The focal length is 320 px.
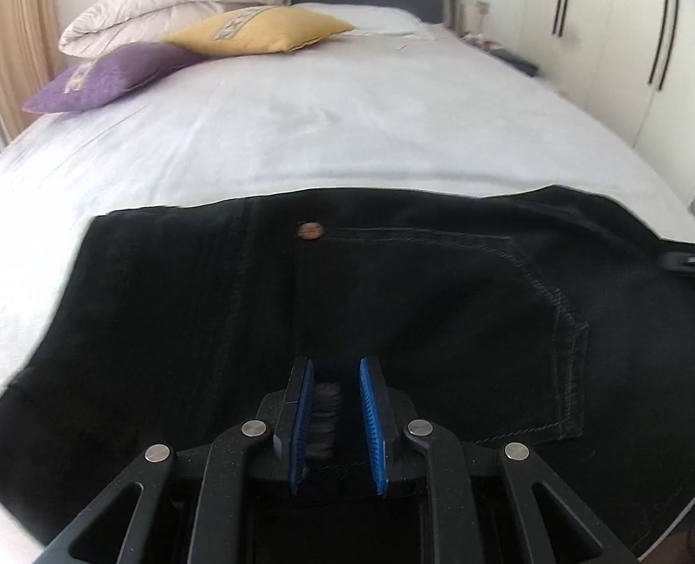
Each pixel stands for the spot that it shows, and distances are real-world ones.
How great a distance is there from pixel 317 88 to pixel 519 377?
45.1cm

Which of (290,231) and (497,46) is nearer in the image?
(290,231)

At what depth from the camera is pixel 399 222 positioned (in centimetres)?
18.3

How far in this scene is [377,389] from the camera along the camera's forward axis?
0.317 ft

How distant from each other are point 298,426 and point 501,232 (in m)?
0.170

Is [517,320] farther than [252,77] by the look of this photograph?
No

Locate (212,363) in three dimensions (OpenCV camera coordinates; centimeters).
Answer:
(-6.2, 3.7, 13.3)

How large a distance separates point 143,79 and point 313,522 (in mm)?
777

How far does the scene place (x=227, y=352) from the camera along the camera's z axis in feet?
0.449

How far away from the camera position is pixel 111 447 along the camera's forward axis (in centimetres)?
10.2

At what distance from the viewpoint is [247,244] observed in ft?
0.560

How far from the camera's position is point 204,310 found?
14.9cm

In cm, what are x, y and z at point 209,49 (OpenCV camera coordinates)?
(-32.7, -57.2, 55.8)

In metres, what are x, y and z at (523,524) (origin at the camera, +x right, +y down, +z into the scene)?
(0.035, 0.047, 0.041)

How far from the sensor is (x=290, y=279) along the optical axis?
16.3 cm

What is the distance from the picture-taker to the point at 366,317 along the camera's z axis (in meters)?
0.147

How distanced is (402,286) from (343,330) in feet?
0.123

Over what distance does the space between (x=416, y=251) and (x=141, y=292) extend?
15.8cm

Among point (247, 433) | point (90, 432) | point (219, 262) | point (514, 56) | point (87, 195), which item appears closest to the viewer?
point (247, 433)

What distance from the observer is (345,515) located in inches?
3.76

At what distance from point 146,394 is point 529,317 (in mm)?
199

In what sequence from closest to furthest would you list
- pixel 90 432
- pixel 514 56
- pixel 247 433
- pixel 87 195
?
pixel 247 433, pixel 90 432, pixel 87 195, pixel 514 56
